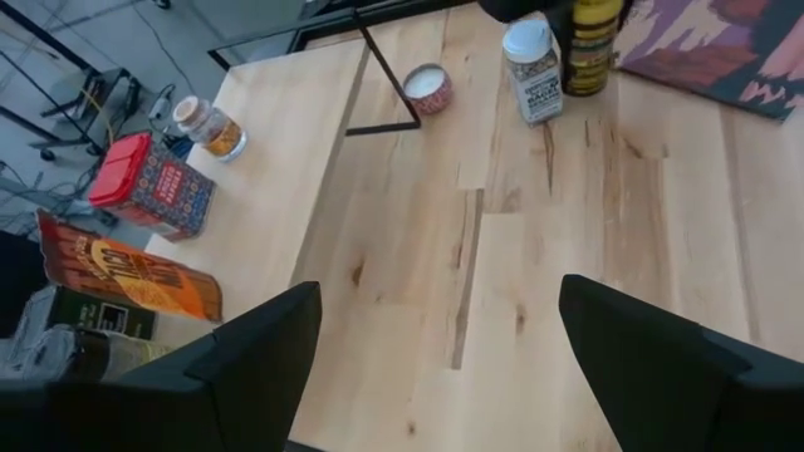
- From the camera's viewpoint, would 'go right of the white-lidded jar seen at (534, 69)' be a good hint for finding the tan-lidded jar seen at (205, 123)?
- No
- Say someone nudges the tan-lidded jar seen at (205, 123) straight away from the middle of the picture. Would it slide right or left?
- Left
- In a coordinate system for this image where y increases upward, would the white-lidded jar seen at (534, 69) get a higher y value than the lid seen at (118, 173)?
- Yes
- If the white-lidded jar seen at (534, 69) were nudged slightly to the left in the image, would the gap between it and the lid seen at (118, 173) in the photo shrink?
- Yes
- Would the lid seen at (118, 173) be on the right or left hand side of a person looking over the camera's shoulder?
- Left
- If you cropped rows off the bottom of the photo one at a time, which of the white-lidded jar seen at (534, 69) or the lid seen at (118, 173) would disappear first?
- The lid
